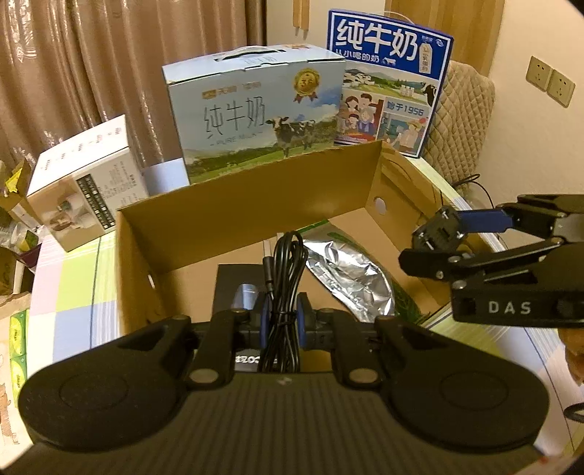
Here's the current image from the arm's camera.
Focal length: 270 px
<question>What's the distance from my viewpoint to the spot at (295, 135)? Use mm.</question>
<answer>430mm</answer>
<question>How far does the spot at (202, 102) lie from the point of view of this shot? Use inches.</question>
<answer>12.5in</answer>
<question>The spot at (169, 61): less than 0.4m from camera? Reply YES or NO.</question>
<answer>NO</answer>
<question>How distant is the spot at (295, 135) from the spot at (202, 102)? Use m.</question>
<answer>0.169m</answer>
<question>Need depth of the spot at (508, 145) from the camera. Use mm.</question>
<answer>641mm</answer>
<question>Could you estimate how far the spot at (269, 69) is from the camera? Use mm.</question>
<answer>325mm</answer>
